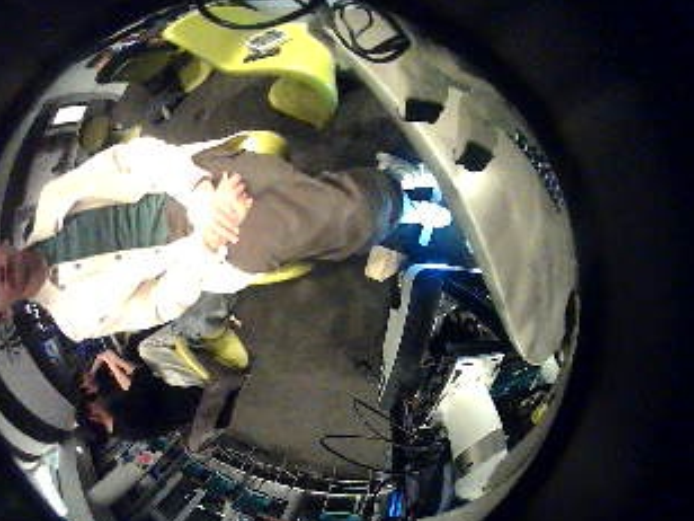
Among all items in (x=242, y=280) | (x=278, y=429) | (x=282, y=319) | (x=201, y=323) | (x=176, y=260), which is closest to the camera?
(x=176, y=260)

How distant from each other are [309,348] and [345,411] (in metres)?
0.747

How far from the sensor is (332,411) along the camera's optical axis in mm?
1128

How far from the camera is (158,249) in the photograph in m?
0.228

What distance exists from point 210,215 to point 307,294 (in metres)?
0.776

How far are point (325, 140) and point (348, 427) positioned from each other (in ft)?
7.245

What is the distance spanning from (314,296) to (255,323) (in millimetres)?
484

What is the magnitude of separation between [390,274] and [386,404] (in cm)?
65.8

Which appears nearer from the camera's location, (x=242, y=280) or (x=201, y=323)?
(x=242, y=280)

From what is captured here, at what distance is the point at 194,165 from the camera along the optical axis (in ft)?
0.849

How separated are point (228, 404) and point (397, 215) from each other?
1.297 meters

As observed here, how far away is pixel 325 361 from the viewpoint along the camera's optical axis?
103.2cm

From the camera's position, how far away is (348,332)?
3.275ft

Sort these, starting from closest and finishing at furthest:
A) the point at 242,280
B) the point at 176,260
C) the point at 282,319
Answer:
the point at 176,260, the point at 242,280, the point at 282,319

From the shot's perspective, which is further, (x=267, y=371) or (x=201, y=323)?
(x=267, y=371)

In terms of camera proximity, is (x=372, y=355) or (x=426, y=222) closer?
(x=426, y=222)

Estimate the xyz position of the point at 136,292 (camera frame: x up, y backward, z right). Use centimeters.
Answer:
(-4.8, -17.8, -46.9)

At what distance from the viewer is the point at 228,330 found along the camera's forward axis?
948 mm

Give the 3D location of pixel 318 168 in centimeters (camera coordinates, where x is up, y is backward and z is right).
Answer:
(48.4, -84.7, -11.3)

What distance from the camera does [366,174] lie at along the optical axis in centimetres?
32.5

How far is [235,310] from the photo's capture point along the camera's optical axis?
972 mm

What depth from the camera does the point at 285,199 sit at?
274 millimetres

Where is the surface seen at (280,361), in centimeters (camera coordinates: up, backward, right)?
(-75.4, -103.8, -44.8)
